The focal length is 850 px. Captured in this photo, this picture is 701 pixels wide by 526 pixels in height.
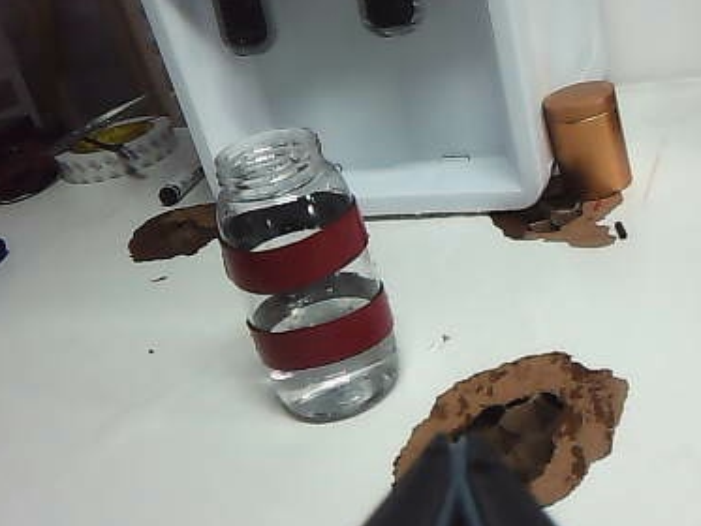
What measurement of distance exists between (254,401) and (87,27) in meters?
1.744

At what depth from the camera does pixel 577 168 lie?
534 mm

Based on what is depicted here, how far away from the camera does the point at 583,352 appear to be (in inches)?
15.65

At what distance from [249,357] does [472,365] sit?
0.425ft

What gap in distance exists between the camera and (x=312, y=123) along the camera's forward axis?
63.3cm

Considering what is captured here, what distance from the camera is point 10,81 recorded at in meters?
1.958

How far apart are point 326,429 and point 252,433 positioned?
0.038 m

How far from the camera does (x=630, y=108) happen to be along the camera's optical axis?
0.658 metres

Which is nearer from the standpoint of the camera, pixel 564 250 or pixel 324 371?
pixel 324 371

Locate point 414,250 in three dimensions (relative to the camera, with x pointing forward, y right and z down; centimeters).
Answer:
(53.3, 4.0, -0.8)

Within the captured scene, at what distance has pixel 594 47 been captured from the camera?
2.170 feet

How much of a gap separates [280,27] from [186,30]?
65mm

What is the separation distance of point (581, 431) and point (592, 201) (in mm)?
222

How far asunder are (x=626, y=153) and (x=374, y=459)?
28.4cm

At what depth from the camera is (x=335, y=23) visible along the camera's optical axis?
574 millimetres

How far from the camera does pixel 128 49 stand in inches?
78.25

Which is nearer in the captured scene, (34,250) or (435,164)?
(435,164)

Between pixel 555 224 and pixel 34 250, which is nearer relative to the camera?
pixel 555 224

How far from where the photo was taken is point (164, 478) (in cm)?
40.3

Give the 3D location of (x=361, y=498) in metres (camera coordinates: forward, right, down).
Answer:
(0.354, 0.005, 0.096)

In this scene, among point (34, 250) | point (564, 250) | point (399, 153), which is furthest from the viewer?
point (34, 250)

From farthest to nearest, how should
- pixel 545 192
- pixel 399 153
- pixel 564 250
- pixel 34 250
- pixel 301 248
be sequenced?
1. pixel 34 250
2. pixel 399 153
3. pixel 545 192
4. pixel 564 250
5. pixel 301 248

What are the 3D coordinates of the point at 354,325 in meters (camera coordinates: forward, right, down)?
(0.384, 0.002, 0.028)
